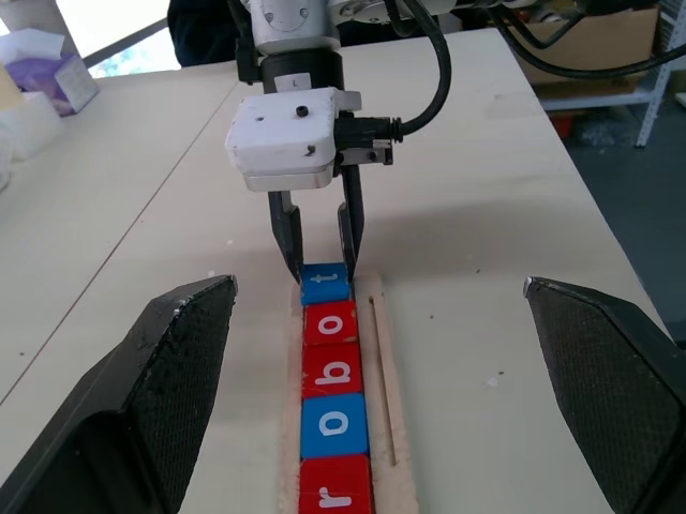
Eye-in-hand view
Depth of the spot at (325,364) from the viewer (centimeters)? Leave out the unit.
21.9
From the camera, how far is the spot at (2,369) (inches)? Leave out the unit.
10.0
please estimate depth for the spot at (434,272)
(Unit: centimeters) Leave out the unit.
27.0
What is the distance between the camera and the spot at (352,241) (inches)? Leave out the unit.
10.1
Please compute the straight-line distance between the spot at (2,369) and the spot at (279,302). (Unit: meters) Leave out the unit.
0.173
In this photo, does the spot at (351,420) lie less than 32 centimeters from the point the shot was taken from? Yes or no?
yes
